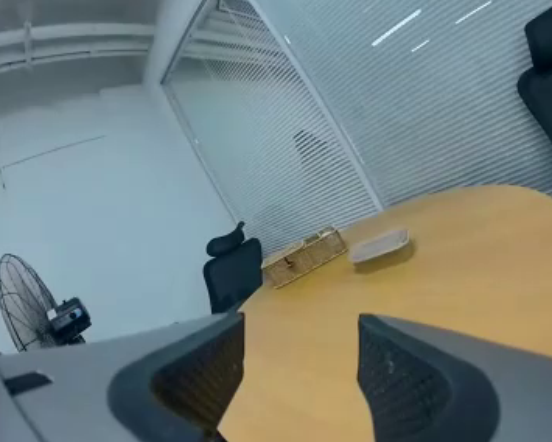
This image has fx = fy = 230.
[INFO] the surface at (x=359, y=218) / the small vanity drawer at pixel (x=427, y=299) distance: can't see any small vanity drawer
[INFO] the surface at (x=370, y=198) z-depth: 1.11 m
[INFO] distance camera to the table at pixel (x=462, y=262): 0.42 m
